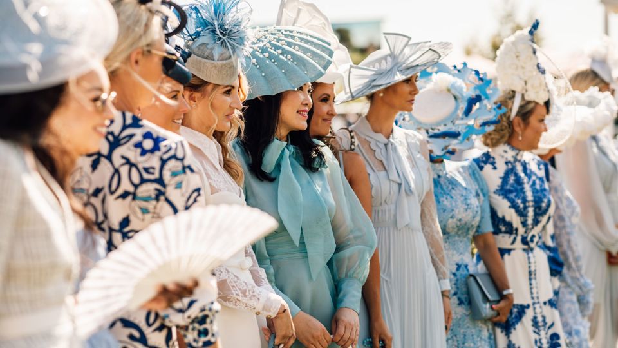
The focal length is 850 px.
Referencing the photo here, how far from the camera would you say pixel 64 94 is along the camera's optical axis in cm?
185

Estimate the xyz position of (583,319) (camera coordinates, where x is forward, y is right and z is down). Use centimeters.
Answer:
(644, 207, 110)

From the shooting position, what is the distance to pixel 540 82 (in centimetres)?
596

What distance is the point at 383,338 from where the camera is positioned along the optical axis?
4.38m

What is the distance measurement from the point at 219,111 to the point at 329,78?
1127 mm

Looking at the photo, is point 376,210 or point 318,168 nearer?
point 318,168

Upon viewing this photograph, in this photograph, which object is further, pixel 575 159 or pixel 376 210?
pixel 575 159

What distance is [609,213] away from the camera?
7.46 metres

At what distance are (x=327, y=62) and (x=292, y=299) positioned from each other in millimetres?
1131

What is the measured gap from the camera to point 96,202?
2336 millimetres

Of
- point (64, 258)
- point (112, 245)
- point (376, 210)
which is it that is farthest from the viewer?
point (376, 210)

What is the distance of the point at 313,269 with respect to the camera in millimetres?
3826

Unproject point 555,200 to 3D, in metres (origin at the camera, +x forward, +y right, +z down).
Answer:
(6.45, 1.87, 0.20)

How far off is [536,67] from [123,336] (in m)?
4.39

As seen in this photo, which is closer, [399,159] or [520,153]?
[399,159]

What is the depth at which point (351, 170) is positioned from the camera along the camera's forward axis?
14.8 feet

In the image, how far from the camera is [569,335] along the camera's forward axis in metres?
6.23

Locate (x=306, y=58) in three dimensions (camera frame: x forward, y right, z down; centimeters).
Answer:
(396, -1, -54)

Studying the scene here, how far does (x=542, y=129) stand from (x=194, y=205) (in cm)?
415

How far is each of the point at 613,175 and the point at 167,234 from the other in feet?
20.5

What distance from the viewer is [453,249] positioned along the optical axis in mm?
5562

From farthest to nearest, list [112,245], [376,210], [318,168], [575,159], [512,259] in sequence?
[575,159] → [512,259] → [376,210] → [318,168] → [112,245]

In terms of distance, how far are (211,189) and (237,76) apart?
1.76 ft
